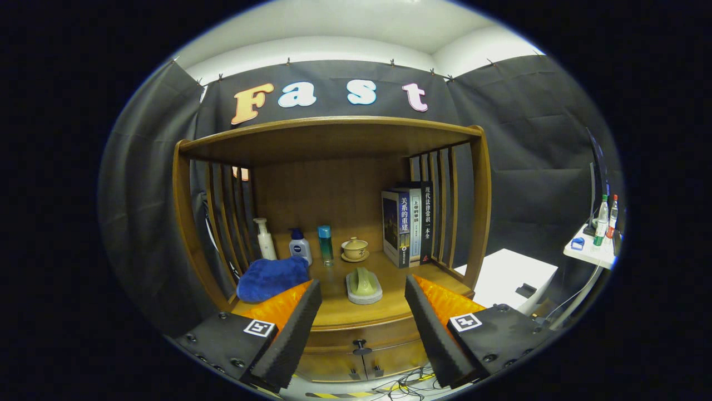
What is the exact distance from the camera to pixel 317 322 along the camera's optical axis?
0.914 ft

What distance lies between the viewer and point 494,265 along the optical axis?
60.6 centimetres

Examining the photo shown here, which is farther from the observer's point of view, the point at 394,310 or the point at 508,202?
the point at 508,202

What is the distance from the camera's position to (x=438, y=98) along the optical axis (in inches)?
43.57

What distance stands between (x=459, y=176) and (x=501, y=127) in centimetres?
54.4

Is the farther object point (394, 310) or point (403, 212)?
point (403, 212)

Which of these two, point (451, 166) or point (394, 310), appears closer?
point (394, 310)

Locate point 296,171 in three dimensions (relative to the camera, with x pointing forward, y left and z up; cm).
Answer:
(56.0, 21.3, 13.8)

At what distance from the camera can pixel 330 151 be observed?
441 mm

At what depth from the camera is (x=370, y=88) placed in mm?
957

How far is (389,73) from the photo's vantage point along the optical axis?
38.68 inches

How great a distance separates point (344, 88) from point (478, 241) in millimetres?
1177

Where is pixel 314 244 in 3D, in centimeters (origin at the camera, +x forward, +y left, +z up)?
(60.4, 16.3, -14.3)

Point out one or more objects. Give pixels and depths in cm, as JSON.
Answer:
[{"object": "blue cloth", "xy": [272, 277], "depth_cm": 35.8}, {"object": "drawer", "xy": [345, 340], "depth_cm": 27.2}, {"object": "pump bottle", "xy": [265, 239], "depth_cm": 48.9}, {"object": "countertop", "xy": [389, 289], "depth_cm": 39.1}, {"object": "lidded cup", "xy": [355, 248], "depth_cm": 53.7}, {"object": "teal bottle", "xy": [325, 244], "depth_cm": 53.5}]

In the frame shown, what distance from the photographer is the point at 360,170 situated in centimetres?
60.2

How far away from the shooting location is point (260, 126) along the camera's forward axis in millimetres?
209

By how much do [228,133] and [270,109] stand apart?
0.878 m

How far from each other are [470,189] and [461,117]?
0.690 metres
